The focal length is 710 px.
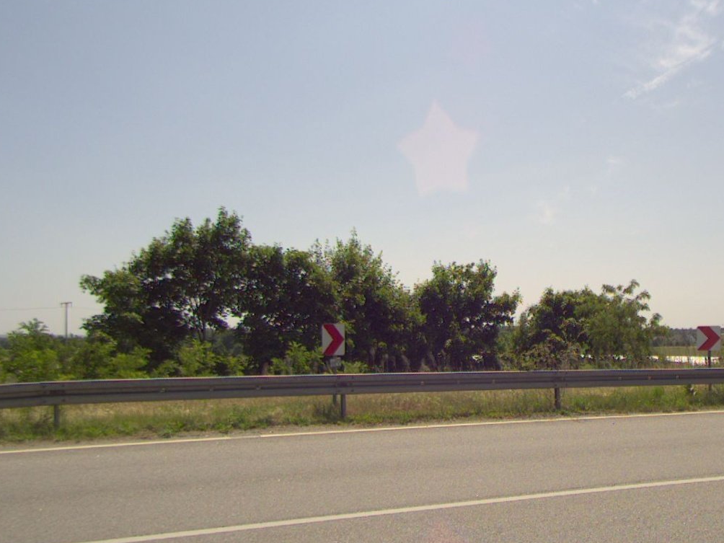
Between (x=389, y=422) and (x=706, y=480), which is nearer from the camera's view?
(x=706, y=480)

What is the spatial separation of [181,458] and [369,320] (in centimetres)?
2292

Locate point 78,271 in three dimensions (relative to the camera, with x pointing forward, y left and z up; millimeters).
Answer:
(26844, 9777, -74)

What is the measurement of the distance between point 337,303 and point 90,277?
888cm

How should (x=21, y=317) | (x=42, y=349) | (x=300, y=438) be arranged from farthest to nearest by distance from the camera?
(x=21, y=317) > (x=42, y=349) > (x=300, y=438)

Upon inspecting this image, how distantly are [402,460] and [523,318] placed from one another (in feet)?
99.1

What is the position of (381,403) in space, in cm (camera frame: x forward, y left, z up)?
(1290, -36, -232)

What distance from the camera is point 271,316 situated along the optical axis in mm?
29065

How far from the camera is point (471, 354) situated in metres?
31.4

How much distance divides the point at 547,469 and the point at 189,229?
23608mm

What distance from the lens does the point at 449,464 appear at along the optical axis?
756 centimetres

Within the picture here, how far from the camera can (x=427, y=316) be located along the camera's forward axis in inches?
1291

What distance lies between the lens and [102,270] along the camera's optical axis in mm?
29915

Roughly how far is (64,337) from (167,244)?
5250mm

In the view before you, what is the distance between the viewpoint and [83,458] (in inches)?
315

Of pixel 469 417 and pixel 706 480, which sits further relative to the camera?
pixel 469 417

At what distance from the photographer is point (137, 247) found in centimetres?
2909

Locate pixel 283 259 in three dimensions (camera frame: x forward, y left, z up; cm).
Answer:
(2861, 299, 39)

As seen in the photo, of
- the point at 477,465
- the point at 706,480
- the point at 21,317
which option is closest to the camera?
the point at 706,480

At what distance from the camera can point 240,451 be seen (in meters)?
8.43

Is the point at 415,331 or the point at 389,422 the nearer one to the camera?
the point at 389,422

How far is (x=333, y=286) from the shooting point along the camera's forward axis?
30470 millimetres

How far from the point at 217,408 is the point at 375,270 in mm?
20674
